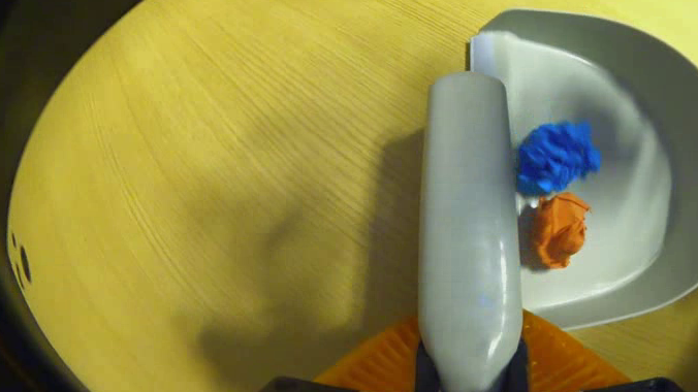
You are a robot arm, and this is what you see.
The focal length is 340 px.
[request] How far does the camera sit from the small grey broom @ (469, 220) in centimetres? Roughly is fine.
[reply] 11
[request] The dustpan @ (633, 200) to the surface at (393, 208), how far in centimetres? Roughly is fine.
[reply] 15
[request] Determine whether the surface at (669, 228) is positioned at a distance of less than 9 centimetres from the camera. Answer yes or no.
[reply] No.
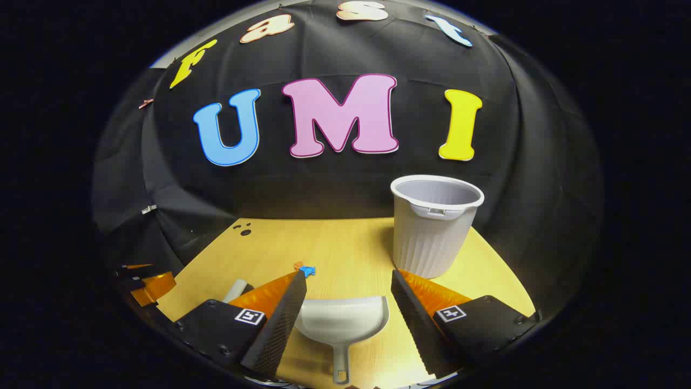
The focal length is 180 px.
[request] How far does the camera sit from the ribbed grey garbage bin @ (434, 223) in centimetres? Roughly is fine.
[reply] 29
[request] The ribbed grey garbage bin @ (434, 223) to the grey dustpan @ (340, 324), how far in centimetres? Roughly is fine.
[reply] 31
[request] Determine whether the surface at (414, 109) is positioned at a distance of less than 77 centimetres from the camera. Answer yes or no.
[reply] Yes.
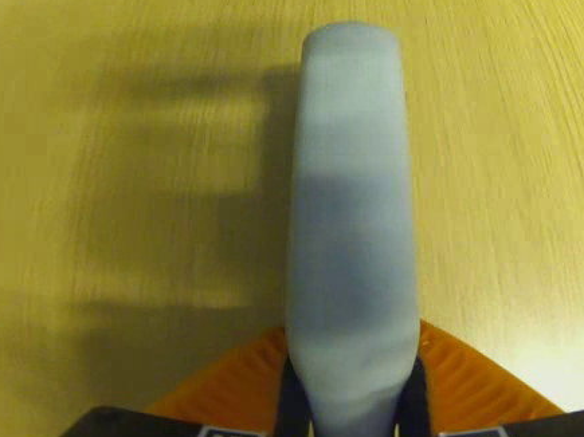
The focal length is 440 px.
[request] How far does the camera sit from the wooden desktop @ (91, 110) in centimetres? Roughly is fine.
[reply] 20
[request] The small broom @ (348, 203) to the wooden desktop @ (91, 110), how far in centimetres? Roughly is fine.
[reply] 15
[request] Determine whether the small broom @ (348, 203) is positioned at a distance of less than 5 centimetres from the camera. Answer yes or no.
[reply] No.
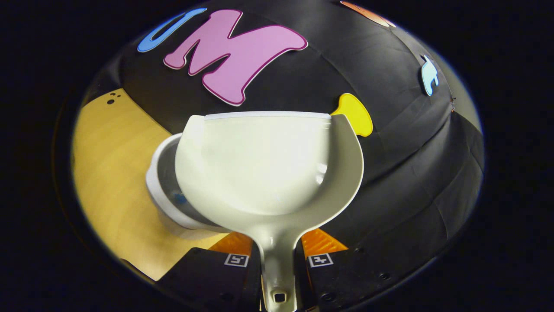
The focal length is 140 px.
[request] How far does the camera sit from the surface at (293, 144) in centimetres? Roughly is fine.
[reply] 17
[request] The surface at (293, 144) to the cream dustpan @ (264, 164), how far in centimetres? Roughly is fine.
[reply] 5
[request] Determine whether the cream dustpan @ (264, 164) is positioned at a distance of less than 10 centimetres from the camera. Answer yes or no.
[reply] No.
